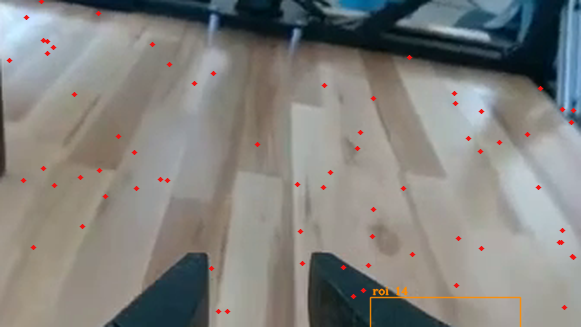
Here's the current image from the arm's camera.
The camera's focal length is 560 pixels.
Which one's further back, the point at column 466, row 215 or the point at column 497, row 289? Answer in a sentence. Of the point at column 466, row 215 and the point at column 497, row 289, the more remote from the camera is the point at column 466, row 215.
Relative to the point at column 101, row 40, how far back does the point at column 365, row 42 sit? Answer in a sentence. Compared with the point at column 101, row 40, the point at column 365, row 42 is farther from the lens by 143 millimeters.
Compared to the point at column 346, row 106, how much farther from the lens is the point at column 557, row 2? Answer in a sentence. The additional distance from the camera to the point at column 557, row 2, beyond the point at column 346, row 106, is 166 millimeters.
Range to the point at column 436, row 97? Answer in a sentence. From where the picture was taken, the point at column 436, row 97 is about 657 millimeters away.
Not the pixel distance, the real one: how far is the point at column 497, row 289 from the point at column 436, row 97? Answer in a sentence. Going straight from the point at column 497, row 289 to the point at column 436, row 97 covers 317 millimeters.
